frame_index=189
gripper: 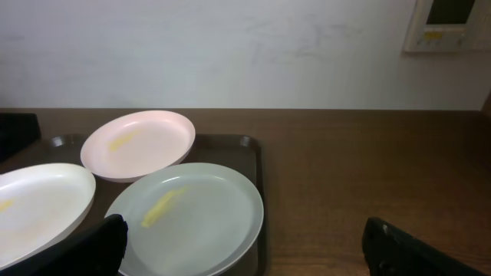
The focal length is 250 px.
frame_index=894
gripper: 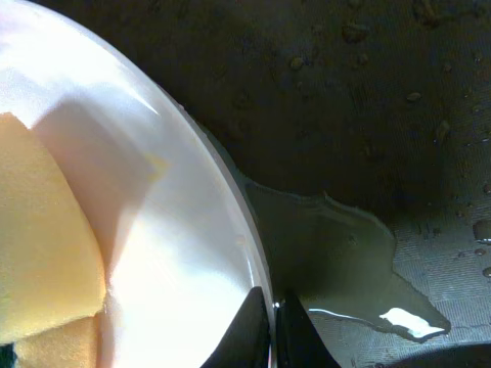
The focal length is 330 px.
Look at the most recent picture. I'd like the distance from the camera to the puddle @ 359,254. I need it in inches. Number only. 3.5
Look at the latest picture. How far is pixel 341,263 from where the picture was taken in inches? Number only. 3.6
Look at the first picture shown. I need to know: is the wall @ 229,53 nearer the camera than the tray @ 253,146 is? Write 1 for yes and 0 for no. 0
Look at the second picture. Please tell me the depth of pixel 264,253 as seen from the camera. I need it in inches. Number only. 3.9
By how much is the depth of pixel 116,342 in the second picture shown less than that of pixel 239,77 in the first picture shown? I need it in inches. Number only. 18.1
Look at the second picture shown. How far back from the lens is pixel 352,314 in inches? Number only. 3.7
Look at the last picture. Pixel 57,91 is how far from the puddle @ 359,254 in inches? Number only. 4.4
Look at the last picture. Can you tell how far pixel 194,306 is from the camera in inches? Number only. 4.5
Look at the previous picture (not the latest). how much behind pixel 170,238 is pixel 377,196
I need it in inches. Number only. 2.5
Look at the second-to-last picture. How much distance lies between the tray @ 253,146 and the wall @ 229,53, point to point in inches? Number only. 9.2
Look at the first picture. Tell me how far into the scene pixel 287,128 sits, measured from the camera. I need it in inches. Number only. 21.0
